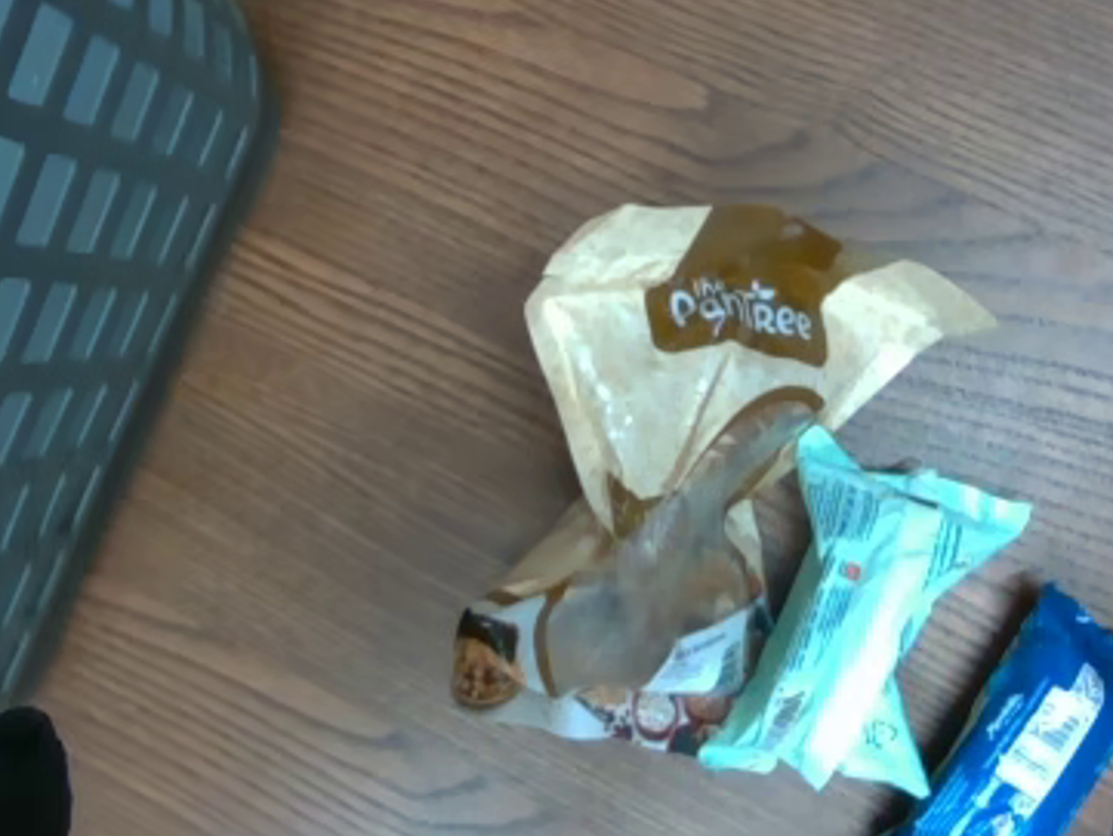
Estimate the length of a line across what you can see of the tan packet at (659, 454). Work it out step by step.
Physical size ≈ 18.3 cm
Edges: (486, 710), (812, 230)
Apparent size = √((812 - 486)² + (710 - 230)²) = 580 px
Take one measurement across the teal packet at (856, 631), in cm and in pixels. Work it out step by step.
Physical size ≈ 11.0 cm
Edges: (804, 774), (915, 473)
Apparent size = √((915 - 804)² + (774 - 473)²) = 321 px
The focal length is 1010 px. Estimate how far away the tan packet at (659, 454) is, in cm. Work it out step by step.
Distance from the camera = focal length × physical size / apparent size = 1010 × 18.3 / 580 = 31.9 cm
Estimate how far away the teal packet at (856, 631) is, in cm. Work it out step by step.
Distance from the camera = focal length × physical size / apparent size = 1010 × 11.0 / 321 = 34.6 cm
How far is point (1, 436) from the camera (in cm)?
29.7
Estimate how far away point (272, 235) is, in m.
0.41
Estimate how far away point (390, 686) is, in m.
0.41
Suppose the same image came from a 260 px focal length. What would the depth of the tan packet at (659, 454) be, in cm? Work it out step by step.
Distance from the camera = focal length × physical size / apparent size = 260 × 18.3 / 580 = 8.2 cm
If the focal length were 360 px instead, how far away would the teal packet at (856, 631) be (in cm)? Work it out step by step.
Distance from the camera = focal length × physical size / apparent size = 360 × 11.0 / 321 = 12.3 cm
